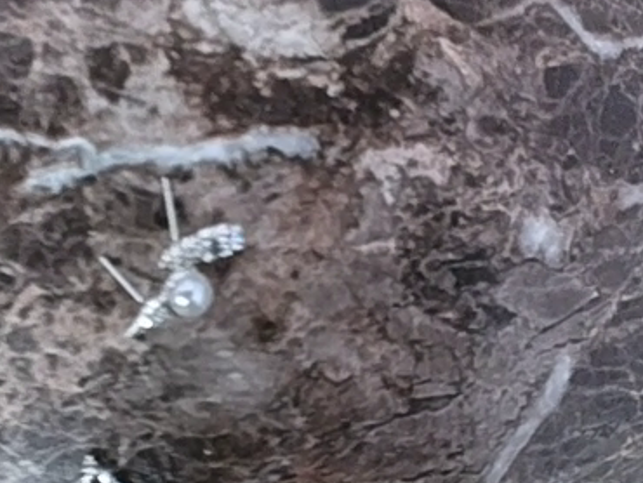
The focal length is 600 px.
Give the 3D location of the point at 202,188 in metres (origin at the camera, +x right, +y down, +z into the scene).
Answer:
(-0.018, -0.008, 0.090)

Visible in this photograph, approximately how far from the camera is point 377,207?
9.2cm

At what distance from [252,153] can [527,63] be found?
0.157 ft

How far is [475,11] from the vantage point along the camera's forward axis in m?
0.092

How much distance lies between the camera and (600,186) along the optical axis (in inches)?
3.70

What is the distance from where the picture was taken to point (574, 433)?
94 mm

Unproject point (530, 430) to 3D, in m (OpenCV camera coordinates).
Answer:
(0.036, 0.031, 0.094)

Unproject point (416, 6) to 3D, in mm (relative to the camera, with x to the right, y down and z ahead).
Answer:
(16, -38, 92)

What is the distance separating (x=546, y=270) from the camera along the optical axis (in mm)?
94

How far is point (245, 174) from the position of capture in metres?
0.090

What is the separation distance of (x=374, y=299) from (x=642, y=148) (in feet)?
0.181

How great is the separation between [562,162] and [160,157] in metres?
0.065

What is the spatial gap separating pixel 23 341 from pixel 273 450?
0.045 m

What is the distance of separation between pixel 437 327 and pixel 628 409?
0.041 meters

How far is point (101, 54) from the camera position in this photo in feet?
0.291

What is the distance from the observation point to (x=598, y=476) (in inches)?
3.73

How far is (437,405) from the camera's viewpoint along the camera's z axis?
0.093 metres
